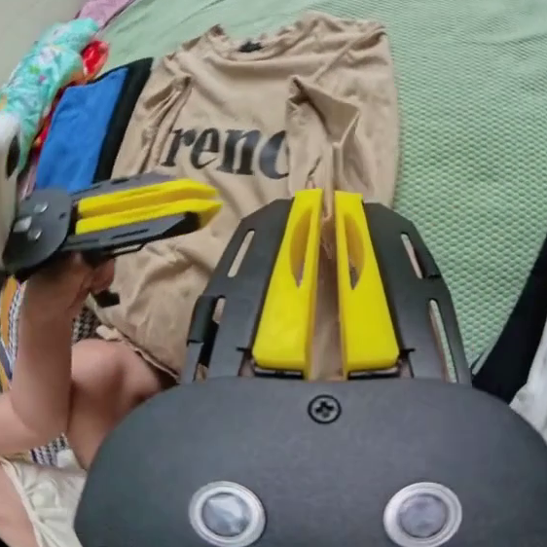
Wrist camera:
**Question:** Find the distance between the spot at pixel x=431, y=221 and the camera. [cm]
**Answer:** 20.0 centimetres.

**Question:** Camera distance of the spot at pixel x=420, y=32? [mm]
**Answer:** 193 millimetres.

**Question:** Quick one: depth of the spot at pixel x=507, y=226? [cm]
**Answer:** 16.8 centimetres.

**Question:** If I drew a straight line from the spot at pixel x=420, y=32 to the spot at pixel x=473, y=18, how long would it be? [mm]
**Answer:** 76 millimetres.

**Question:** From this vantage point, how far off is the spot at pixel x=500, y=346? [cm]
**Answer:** 15.2 centimetres.

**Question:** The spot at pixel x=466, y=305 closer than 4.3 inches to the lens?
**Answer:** Nope.

